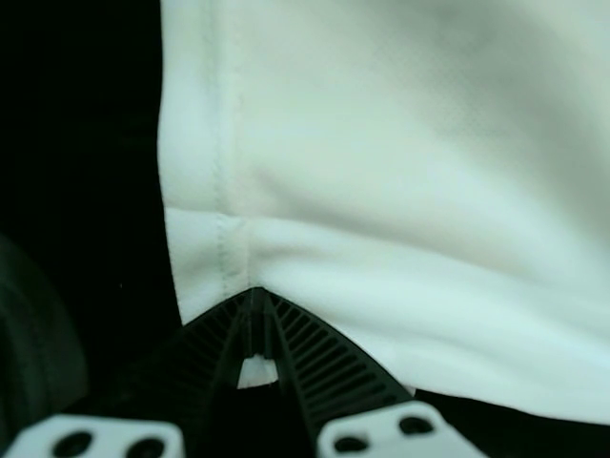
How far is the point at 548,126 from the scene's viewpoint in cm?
13.3

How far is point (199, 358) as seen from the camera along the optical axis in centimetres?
10.4

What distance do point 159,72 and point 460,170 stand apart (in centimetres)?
9.7

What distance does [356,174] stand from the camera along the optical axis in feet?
0.445

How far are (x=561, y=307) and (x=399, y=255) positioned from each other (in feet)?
0.188

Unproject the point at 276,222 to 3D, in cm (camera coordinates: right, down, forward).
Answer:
(-0.6, 0.0, 14.0)

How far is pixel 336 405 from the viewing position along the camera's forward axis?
9.2 centimetres

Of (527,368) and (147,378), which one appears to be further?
(527,368)

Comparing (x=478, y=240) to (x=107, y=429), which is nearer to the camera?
(x=107, y=429)

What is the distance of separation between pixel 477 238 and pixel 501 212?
0.011 meters

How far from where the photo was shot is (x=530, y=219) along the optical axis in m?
0.139

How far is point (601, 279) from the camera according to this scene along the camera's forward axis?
144 millimetres

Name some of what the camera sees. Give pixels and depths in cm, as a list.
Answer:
- white shirt (400,172): 13.6 cm

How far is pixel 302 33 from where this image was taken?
127mm

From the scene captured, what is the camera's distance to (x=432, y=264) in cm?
14.4

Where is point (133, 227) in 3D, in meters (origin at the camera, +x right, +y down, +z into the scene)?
(-0.052, 0.001, 0.141)

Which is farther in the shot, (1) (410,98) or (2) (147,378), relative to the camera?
(1) (410,98)

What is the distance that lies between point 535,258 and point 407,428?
3.26 inches
